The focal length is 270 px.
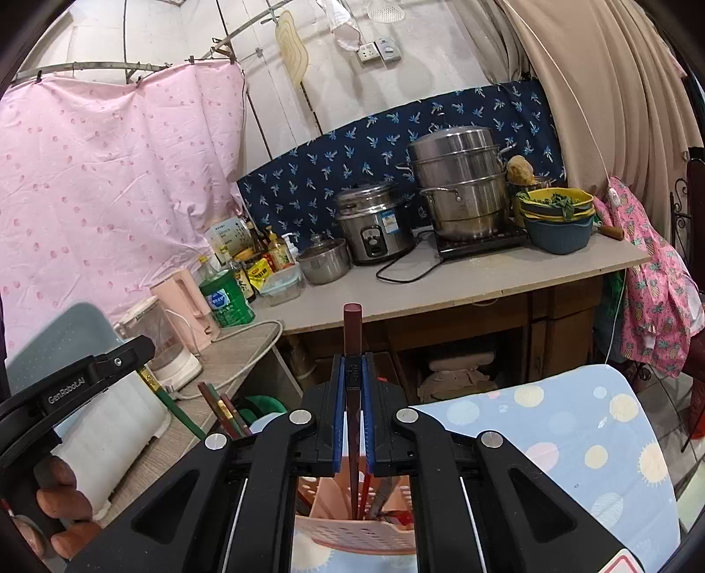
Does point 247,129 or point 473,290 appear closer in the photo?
point 473,290

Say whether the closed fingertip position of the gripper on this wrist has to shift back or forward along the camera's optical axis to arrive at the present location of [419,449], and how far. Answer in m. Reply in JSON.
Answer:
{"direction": "back", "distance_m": 0.067}

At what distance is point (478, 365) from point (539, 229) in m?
0.653

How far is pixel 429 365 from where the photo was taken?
1.071 meters

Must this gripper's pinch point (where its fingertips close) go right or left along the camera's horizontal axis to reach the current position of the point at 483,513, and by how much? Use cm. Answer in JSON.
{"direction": "right", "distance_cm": 3.2}

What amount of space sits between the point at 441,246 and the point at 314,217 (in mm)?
656

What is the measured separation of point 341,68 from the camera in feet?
2.998

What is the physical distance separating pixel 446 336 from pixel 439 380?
0.407 meters

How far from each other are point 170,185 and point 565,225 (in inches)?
51.50

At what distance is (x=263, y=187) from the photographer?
1168mm

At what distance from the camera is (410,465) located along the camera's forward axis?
6.4 cm

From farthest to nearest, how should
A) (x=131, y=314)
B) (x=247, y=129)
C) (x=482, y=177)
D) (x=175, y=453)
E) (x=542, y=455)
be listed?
(x=247, y=129), (x=482, y=177), (x=131, y=314), (x=175, y=453), (x=542, y=455)

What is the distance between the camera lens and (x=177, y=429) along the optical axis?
418mm

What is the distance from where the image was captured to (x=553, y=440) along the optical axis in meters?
0.244

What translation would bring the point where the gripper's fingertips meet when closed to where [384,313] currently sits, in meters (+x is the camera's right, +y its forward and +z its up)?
(0.070, 0.508, -0.004)

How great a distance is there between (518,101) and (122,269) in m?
1.495

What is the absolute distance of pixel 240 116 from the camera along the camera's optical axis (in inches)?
41.46

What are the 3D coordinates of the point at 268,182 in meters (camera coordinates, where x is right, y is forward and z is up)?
(-0.400, 1.149, 0.530)

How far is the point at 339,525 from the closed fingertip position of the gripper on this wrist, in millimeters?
145

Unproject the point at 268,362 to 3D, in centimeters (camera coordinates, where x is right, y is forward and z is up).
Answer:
(-25.0, 75.5, -19.4)

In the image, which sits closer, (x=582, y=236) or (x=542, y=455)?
(x=542, y=455)

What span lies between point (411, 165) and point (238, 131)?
907mm

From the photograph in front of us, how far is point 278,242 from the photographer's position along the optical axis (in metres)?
1.111

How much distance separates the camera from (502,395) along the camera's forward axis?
35.1 centimetres

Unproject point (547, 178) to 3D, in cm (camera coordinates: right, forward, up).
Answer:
(69.1, 73.2, 42.2)

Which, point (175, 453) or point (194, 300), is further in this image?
point (194, 300)

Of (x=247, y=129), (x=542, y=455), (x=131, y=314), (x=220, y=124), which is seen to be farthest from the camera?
(x=247, y=129)
